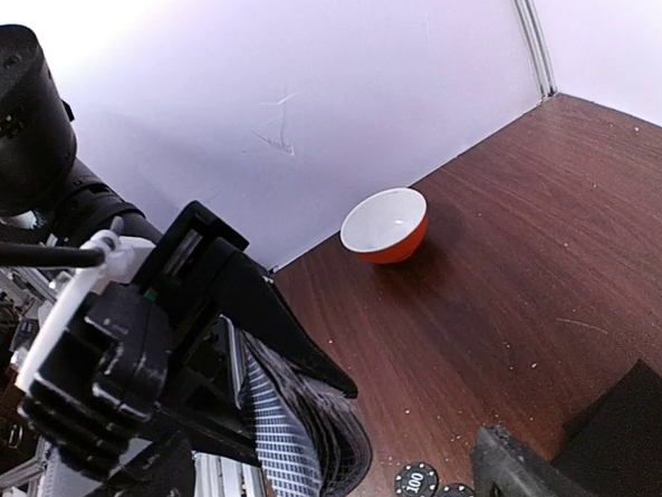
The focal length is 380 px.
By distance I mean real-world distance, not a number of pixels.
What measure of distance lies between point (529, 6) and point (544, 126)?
0.790 feet

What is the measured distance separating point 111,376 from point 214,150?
0.550 meters

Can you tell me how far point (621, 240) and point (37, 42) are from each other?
48.8 centimetres

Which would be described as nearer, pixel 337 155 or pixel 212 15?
pixel 212 15

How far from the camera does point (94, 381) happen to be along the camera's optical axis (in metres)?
0.060

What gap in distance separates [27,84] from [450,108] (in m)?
0.651

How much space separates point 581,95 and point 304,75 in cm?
50.2

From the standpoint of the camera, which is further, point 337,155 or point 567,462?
point 337,155

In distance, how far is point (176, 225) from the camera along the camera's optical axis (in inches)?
5.49

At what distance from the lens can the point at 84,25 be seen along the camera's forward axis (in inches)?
15.99

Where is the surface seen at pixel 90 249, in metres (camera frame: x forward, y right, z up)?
(0.083, -0.061, 0.000)

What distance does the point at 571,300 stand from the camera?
321 mm

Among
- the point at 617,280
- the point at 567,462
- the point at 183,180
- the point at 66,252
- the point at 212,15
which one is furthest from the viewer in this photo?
the point at 183,180

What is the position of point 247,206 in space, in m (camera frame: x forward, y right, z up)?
(0.621, -0.140, 0.071)

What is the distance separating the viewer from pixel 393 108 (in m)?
0.601

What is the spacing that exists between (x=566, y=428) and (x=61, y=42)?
760mm

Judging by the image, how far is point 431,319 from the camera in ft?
1.300

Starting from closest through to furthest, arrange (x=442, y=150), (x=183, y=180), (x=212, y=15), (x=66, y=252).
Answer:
(x=66, y=252)
(x=212, y=15)
(x=183, y=180)
(x=442, y=150)

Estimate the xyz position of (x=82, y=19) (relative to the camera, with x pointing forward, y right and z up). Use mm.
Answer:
(401, -362, 336)

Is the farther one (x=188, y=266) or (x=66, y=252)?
(x=188, y=266)

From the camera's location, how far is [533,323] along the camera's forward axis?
1.081 ft

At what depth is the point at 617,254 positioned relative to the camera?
32.3cm

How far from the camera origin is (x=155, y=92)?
49.2 centimetres
